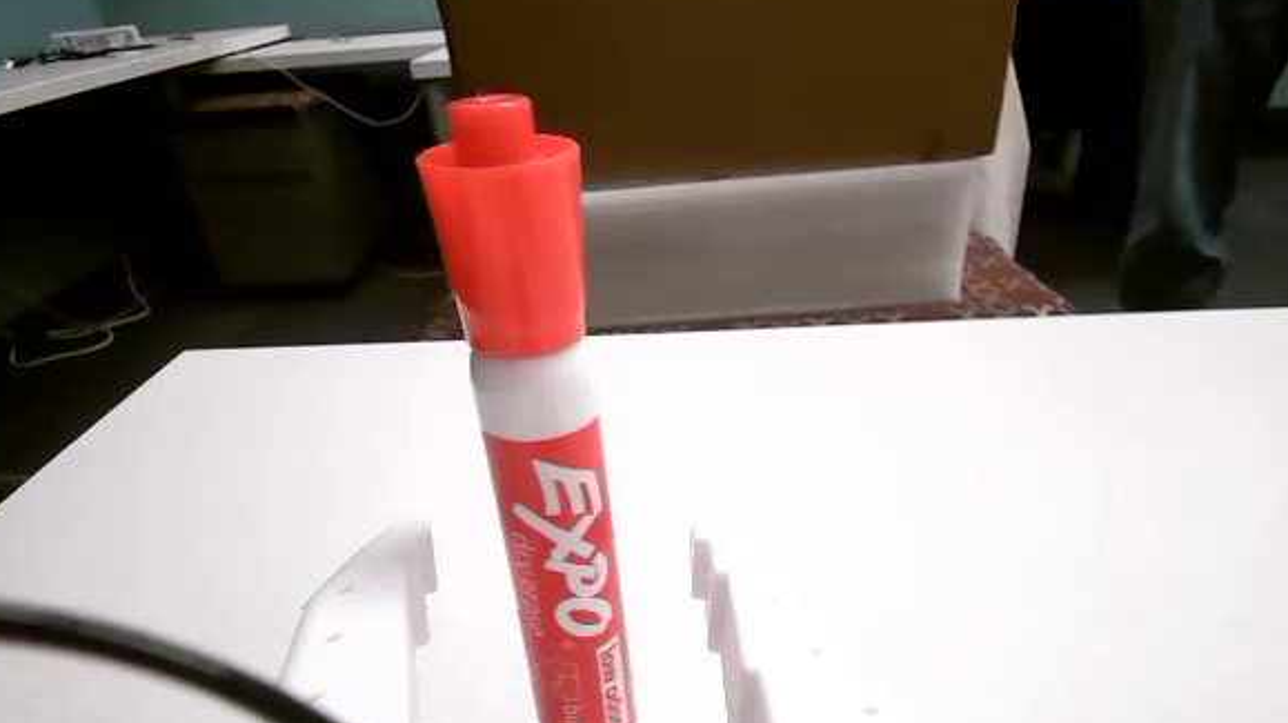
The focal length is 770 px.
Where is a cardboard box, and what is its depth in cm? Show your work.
Location: (699, 36)
Endpoints: (450, 38), (1008, 38)
Size in the image = 1008 - 450 = 558 px
Real size ≈ 38.9 cm
Depth = focal length · real size / size in the image = 770 · 38.9 / 558 = 53.7 cm
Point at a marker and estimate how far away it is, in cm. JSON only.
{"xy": [506, 181], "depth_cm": 7.6}
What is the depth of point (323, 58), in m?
2.165
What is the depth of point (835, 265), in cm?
61.4
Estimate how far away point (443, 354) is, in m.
0.289
